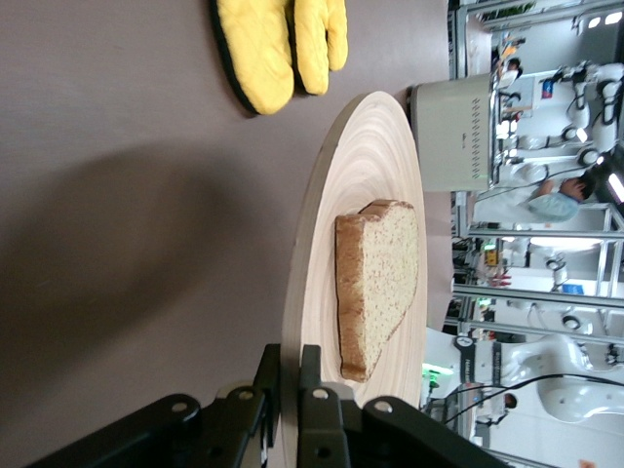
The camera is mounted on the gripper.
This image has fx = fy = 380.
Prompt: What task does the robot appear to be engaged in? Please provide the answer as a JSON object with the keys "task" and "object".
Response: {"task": "picking up or placing food on a round wooden board", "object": "slice of bread"}

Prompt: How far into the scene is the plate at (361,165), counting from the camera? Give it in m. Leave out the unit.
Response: 0.246

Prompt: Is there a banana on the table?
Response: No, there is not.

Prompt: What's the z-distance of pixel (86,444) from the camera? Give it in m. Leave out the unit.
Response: 0.094

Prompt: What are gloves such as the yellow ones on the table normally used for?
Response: Protecting the hands.

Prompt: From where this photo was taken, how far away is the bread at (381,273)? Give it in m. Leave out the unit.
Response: 0.246

